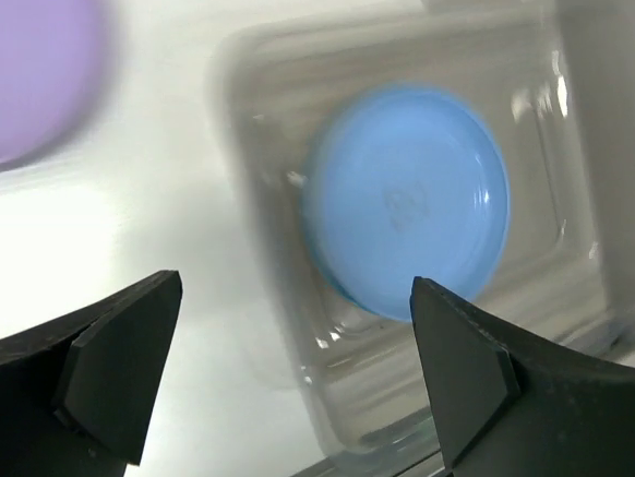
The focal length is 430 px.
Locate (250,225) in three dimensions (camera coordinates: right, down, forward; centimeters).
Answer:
(-5.5, -1.1, 35.1)

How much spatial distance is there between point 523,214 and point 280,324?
0.945 feet

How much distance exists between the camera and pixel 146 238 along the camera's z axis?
1.054ft

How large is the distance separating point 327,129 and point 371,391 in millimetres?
242

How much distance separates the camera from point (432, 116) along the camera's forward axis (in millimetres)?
378

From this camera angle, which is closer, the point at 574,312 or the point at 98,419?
the point at 98,419

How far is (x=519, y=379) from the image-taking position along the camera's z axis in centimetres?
7.3

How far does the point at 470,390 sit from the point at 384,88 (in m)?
0.346

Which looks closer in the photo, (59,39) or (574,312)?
(59,39)

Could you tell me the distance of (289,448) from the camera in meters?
0.371

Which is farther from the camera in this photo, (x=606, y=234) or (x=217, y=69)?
(x=606, y=234)

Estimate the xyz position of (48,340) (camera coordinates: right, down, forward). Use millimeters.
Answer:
(-54, 21, 85)

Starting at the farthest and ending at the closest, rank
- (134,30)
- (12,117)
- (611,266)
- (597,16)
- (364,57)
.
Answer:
(611,266) > (597,16) > (364,57) > (134,30) > (12,117)

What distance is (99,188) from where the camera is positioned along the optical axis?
0.308m

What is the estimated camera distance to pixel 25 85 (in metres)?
0.289

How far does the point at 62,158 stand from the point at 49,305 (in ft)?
0.342

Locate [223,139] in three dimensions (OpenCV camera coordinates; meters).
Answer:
(-0.076, -0.079, 0.341)

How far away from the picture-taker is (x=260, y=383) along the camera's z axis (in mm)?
359

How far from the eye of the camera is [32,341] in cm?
8.4

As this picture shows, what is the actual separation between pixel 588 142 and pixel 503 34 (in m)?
0.156

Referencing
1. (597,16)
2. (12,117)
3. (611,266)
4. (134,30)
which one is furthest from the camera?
(611,266)

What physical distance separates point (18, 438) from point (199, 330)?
275 millimetres

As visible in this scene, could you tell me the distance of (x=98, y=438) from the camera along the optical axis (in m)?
0.095
